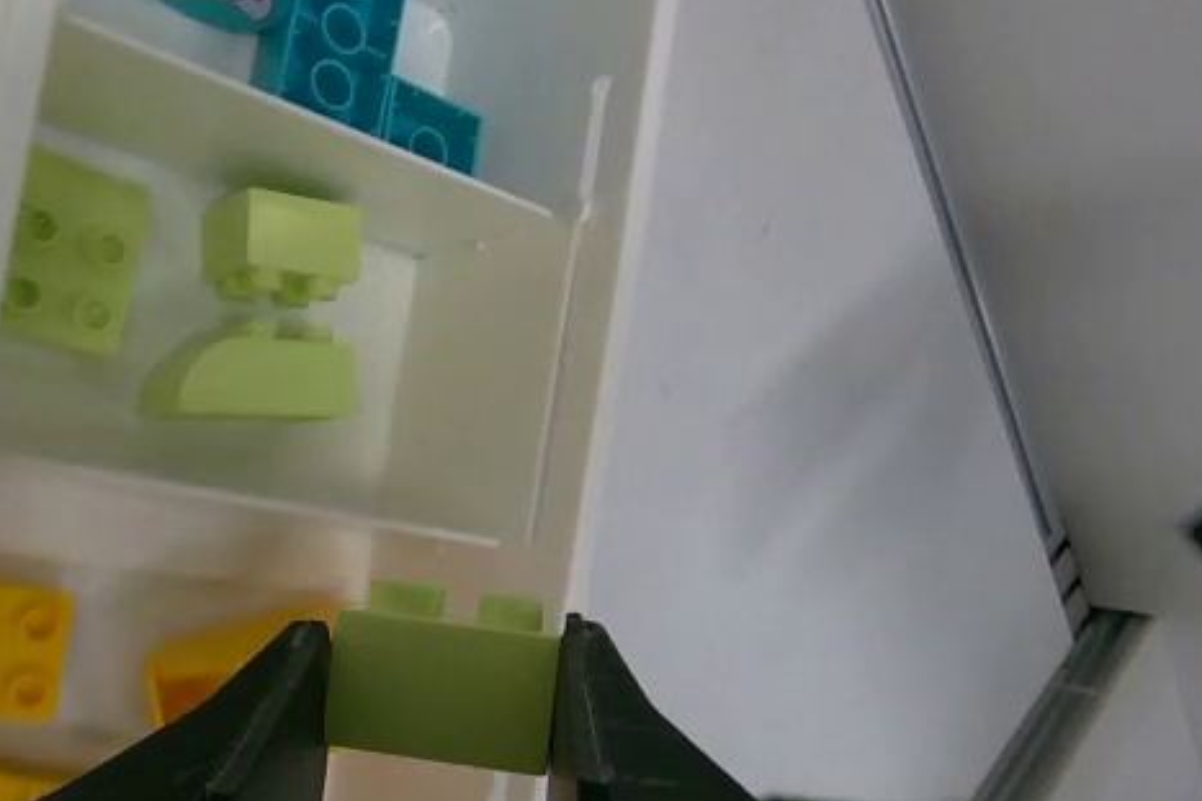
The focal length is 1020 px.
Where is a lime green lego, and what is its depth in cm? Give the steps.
Pixel: (83, 217)
Edge pixels: (55, 343), (95, 170)
Size in the image = √((95 - 55)² + (343 - 170)²) = 178 px
Physical size ≈ 4.3 cm
Distance = focal length · physical size / size in the image = 1020 · 4.3 / 178 = 24.6 cm
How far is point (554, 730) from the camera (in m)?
0.125
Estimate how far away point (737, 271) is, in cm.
39.8
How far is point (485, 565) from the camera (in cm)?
26.3
